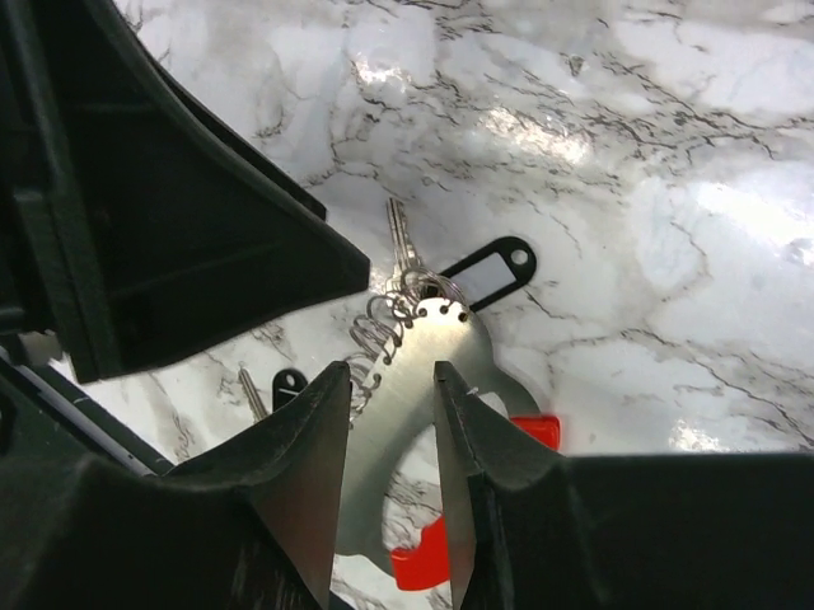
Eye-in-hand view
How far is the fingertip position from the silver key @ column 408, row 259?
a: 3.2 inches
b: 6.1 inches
a

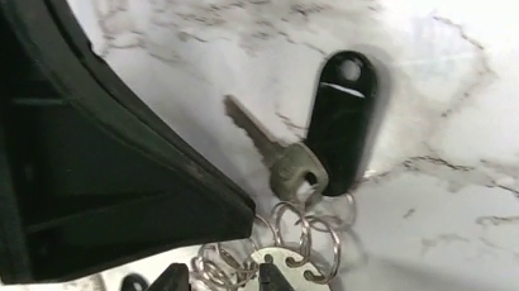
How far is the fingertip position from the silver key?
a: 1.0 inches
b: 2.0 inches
b

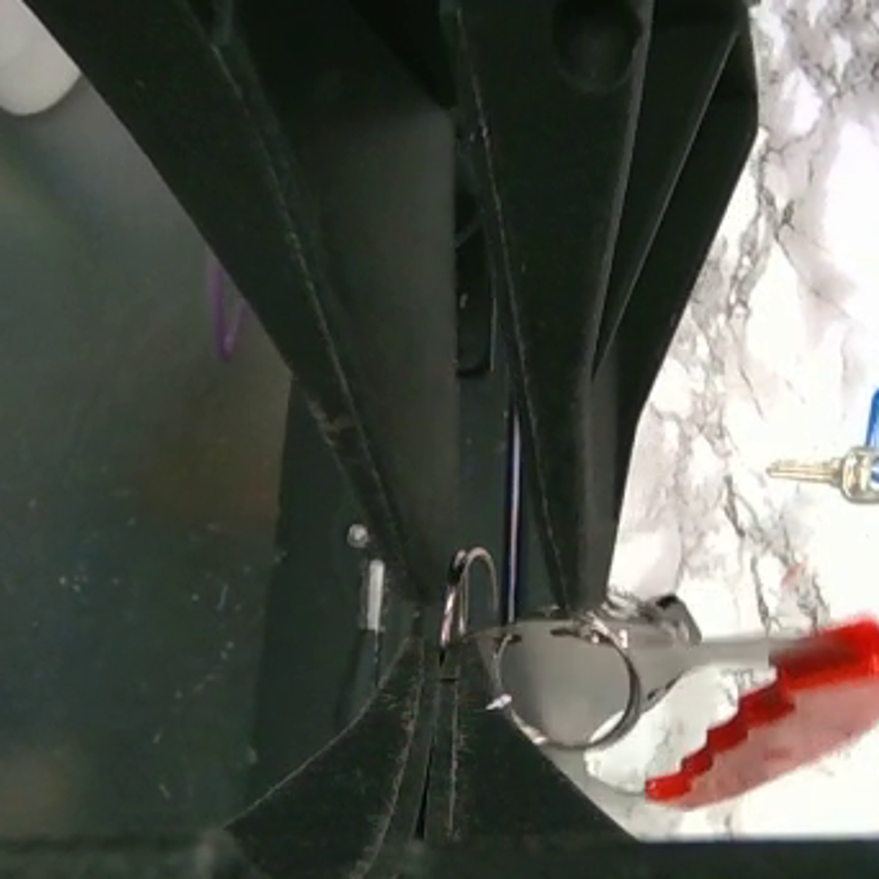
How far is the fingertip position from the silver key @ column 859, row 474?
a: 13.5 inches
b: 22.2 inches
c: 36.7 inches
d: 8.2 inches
a

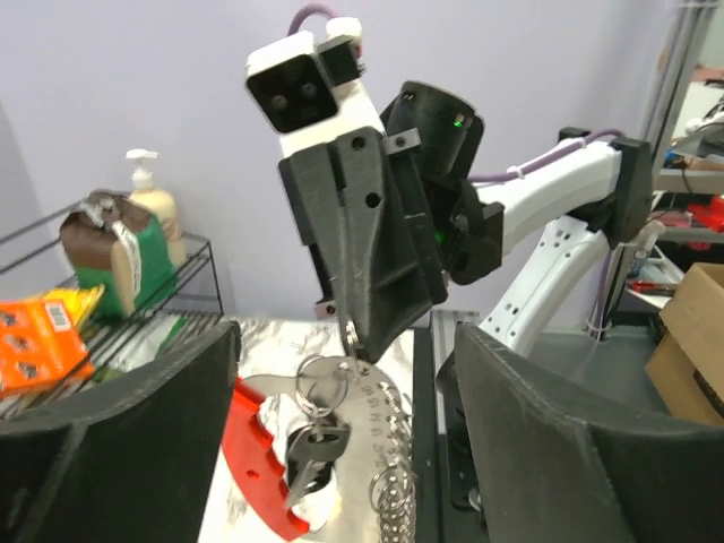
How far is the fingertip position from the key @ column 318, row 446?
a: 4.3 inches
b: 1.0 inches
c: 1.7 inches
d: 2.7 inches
c

